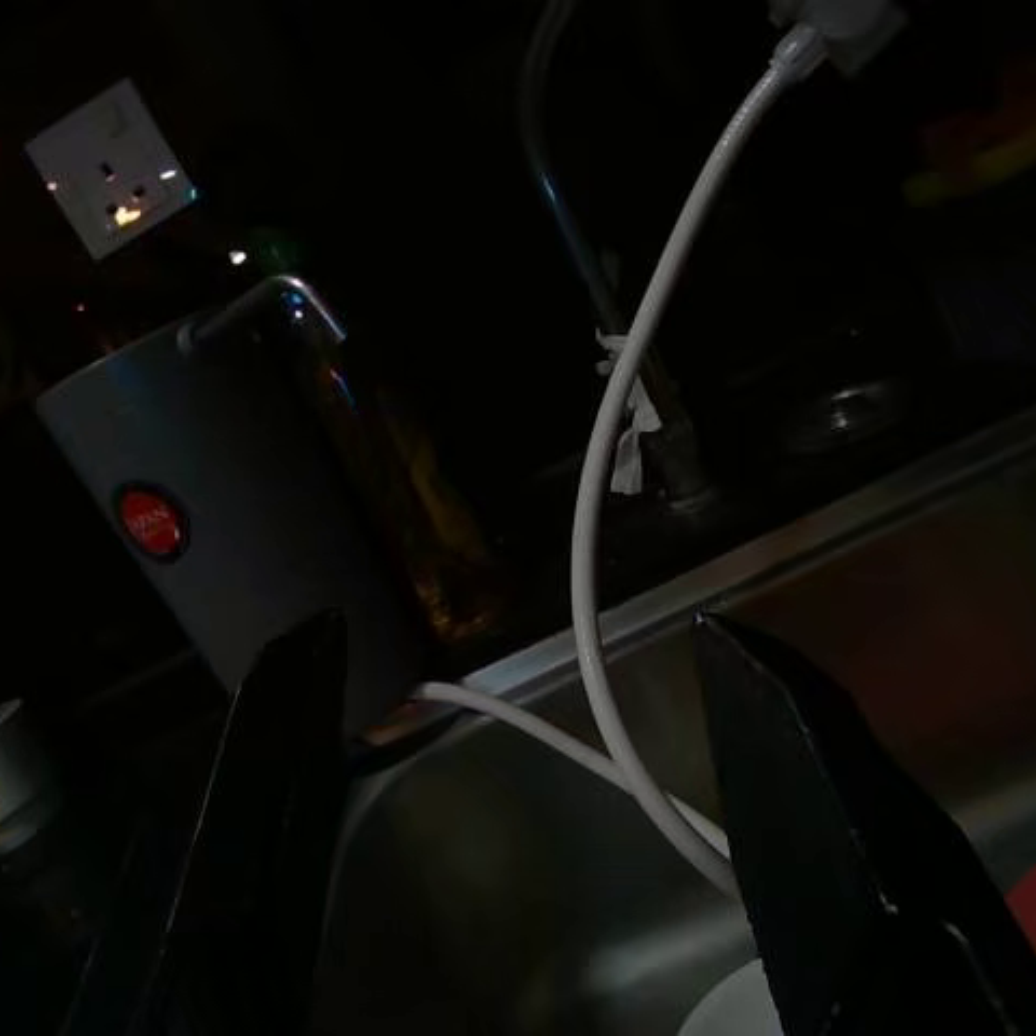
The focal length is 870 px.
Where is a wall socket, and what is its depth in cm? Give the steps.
Position in the image: (117, 182)
Opposite edges: (59, 201), (162, 138)
Size in the image = √((162 - 59)² + (201 - 138)²) = 121 px
Actual size ≈ 7.8 cm
Depth = focal length × actual size / size in the image = 870 × 7.8 / 121 = 56.1 cm
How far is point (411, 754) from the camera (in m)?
0.488
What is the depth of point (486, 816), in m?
0.481
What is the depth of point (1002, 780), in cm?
46.6
